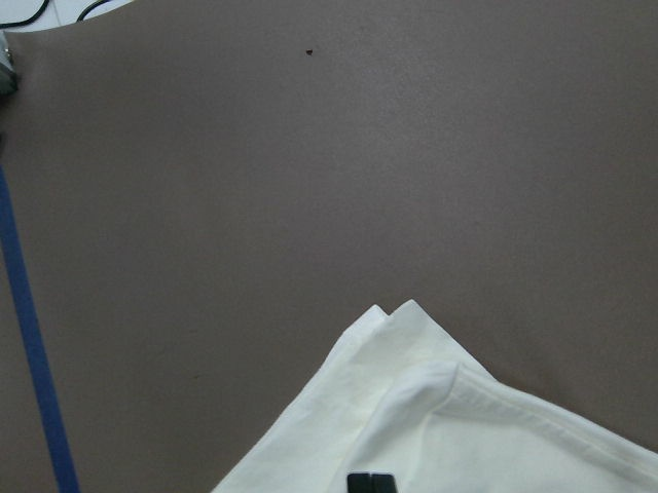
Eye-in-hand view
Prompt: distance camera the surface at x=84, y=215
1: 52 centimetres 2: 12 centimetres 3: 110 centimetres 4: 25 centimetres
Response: 4

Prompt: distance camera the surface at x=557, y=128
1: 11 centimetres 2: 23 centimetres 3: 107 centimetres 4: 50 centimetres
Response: 2

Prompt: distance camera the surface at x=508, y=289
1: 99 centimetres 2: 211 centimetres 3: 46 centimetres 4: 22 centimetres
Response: 4

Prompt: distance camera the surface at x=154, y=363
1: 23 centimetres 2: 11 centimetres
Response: 1

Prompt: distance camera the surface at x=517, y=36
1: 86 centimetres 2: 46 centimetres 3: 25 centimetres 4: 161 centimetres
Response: 3

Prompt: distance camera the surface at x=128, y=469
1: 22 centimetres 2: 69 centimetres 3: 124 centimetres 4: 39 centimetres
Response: 1

